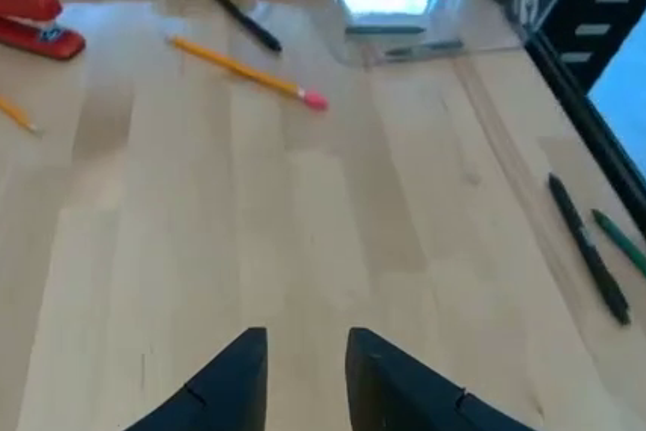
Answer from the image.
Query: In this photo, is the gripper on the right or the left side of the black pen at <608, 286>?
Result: left
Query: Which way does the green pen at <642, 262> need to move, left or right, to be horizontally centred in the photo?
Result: left
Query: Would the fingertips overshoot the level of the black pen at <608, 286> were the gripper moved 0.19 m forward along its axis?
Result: no
